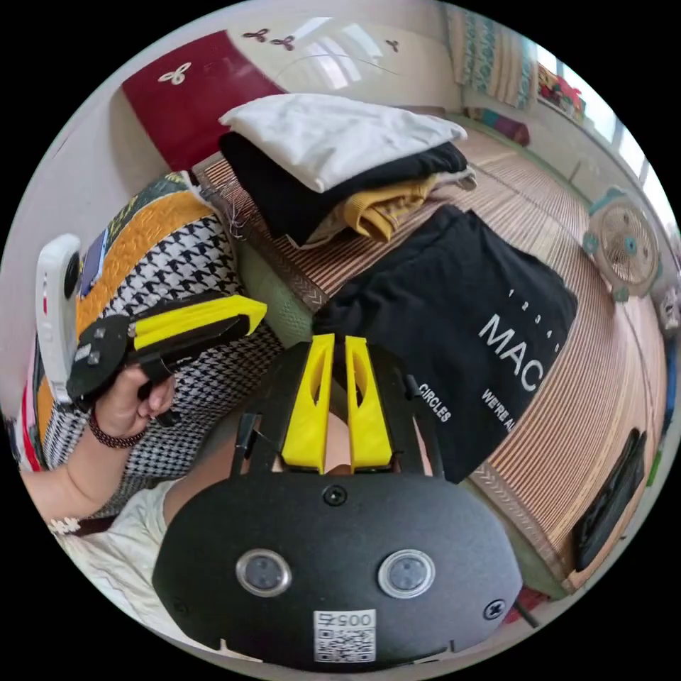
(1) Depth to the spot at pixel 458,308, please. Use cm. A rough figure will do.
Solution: 28cm.
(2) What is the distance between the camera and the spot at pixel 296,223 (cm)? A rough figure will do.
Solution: 27cm.
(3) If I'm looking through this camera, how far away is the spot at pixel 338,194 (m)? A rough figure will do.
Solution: 0.23m.
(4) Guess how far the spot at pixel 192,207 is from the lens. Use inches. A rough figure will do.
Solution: 13in.
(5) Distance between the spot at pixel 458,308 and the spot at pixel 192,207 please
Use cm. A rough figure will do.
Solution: 60cm.
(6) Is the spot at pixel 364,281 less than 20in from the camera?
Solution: Yep.
